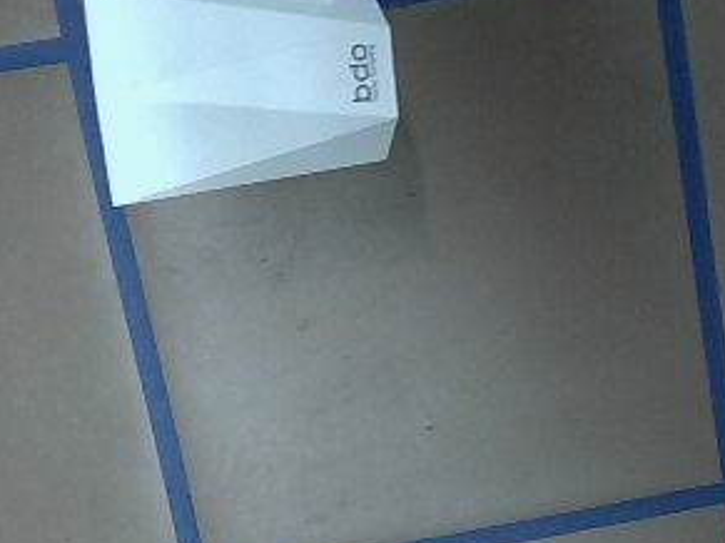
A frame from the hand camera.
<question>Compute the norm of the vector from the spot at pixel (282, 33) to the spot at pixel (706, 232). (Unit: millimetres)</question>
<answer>Approximately 204 millimetres.</answer>
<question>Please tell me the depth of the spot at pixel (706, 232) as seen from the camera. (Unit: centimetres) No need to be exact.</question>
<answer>It's 49 centimetres away.</answer>
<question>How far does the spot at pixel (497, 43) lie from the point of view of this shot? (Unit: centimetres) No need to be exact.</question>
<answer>47 centimetres or so.</answer>
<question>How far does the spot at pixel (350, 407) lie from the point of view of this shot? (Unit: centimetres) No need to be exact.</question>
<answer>The camera is 50 centimetres from the spot at pixel (350, 407).</answer>
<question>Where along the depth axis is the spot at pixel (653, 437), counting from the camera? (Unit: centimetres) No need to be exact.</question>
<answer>Close to 50 centimetres.</answer>
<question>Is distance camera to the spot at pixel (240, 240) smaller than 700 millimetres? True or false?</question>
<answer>true</answer>
